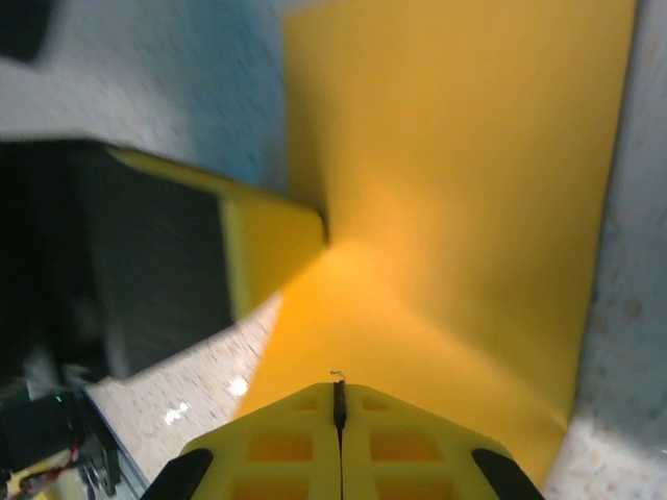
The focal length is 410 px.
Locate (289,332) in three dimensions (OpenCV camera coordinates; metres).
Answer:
(-0.018, 0.030, 0.158)

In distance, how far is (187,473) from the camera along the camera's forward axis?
5.6 centimetres

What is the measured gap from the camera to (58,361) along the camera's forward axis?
0.11 m

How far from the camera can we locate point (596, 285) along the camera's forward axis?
0.08 m

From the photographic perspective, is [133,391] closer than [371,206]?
No

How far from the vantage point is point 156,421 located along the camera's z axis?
284mm

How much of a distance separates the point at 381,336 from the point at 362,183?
0.155 ft

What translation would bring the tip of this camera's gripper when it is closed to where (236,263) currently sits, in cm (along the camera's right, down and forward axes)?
(-2.7, -3.2, 1.1)

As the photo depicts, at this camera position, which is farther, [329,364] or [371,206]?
[329,364]

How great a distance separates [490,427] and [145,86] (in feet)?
0.68

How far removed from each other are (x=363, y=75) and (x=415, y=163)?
29 millimetres

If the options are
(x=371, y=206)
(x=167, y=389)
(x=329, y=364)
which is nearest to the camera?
(x=371, y=206)

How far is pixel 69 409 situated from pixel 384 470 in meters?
0.47

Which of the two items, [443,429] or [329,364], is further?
[329,364]

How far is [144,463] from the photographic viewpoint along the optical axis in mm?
327

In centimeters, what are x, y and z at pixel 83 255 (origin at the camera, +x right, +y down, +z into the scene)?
(-6.1, 0.0, 9.8)

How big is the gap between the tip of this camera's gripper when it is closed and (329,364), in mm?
53

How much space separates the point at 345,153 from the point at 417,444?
0.270ft

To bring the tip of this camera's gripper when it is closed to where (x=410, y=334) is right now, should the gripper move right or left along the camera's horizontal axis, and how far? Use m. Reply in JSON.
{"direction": "right", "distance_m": 0.020}

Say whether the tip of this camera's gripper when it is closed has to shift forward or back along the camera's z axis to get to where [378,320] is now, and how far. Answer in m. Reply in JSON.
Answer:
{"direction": "forward", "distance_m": 0.033}

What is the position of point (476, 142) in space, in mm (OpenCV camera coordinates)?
(33, -26, 95)

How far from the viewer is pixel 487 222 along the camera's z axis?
9.7 cm

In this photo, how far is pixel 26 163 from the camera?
0.311ft

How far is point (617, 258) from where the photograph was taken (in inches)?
3.15

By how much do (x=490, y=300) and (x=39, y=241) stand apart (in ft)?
0.36

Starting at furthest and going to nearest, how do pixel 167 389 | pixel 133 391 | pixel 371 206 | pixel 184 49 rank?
1. pixel 133 391
2. pixel 167 389
3. pixel 184 49
4. pixel 371 206

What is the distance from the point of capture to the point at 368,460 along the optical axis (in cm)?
6.0
